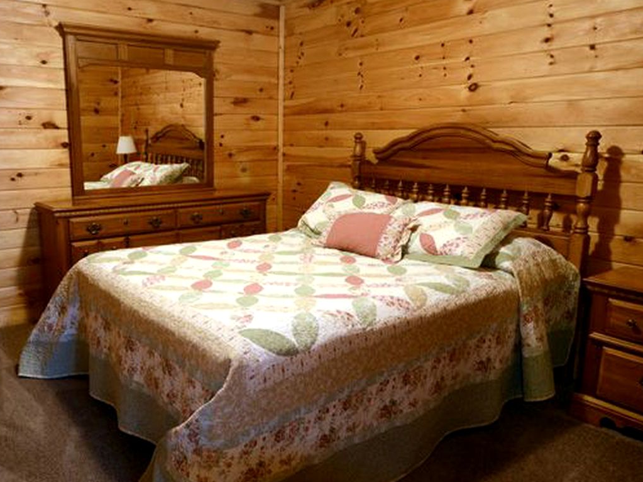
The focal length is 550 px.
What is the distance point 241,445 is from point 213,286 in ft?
2.23

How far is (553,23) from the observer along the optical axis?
2725 millimetres

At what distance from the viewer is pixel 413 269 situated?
95.4 inches

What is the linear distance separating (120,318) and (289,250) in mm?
989

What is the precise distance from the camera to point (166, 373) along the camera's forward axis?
176 centimetres

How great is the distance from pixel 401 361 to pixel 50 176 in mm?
2552

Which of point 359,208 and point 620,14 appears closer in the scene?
point 620,14

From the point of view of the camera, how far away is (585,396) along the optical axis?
2.38 metres

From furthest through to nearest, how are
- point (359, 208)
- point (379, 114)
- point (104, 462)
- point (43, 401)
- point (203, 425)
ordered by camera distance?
point (379, 114)
point (359, 208)
point (43, 401)
point (104, 462)
point (203, 425)

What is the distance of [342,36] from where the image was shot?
381 cm

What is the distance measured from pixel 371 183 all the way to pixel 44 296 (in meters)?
2.20

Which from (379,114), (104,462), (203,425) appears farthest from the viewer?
(379,114)

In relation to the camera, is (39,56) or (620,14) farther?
(39,56)

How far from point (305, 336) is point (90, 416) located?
3.92ft

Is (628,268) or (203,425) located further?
(628,268)

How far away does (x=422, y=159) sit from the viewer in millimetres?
3239

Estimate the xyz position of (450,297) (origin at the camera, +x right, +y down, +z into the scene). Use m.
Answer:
(0.48, 0.21, 2.09)

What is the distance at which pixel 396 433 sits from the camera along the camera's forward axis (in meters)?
1.94

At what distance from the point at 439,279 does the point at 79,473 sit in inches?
60.2

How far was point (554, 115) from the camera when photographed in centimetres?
277

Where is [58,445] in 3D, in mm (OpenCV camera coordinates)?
(-1014, 787, 2035)

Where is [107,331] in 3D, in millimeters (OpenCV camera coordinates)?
(-866, 366, 2160)

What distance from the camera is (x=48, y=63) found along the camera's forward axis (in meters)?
3.20
